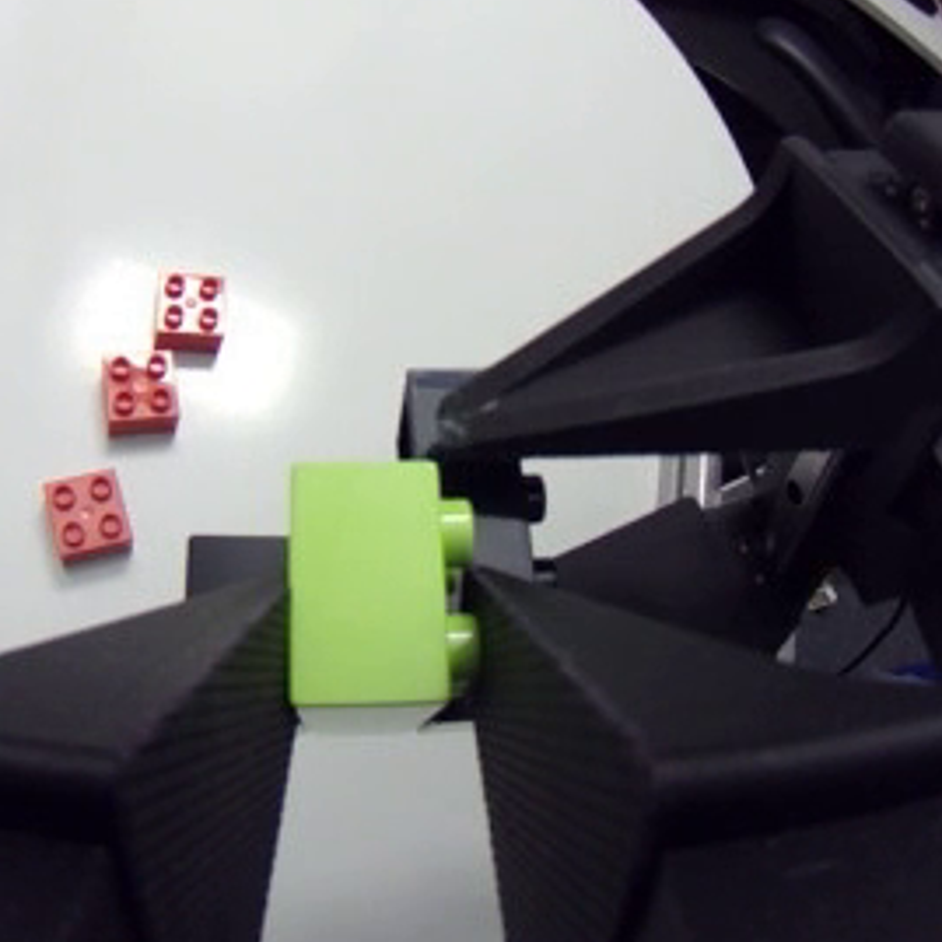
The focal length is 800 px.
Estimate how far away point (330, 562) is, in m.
0.11
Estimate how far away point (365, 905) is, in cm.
28.4
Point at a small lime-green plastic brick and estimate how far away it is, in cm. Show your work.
Pixel: (383, 537)
Endpoints: (292, 586), (446, 581)
Size in pixels = sqrt((446 - 292)^2 + (586 - 581)^2) = 154 px
True size ≈ 2.1 cm
Depth = focal length * true size / size in pixels = 800 * 2.1 / 154 = 10.9 cm
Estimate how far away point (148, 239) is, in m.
0.38
